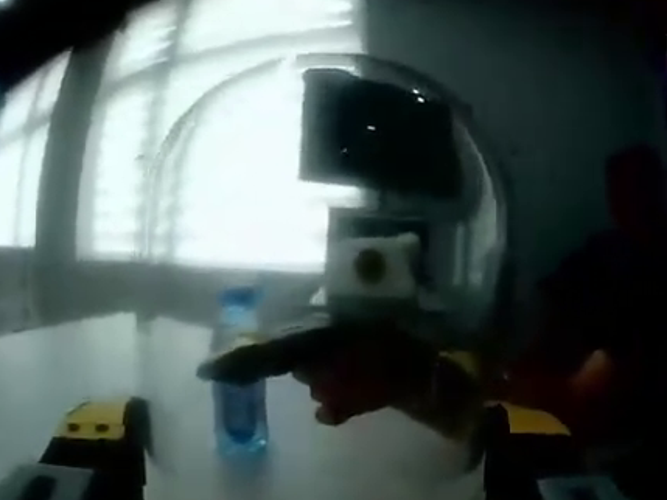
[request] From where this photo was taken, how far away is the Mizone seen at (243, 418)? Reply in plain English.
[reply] Looks like 35.2 cm.
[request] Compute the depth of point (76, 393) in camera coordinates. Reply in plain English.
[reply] I'd estimate 39.9 cm.
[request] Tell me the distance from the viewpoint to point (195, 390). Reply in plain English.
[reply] Estimated at 52.7 cm.
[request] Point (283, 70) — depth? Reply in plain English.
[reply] About 141.0 cm.
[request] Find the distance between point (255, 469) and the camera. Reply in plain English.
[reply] It's 31.6 cm away.
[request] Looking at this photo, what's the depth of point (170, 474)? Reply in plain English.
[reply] Around 27.4 cm.
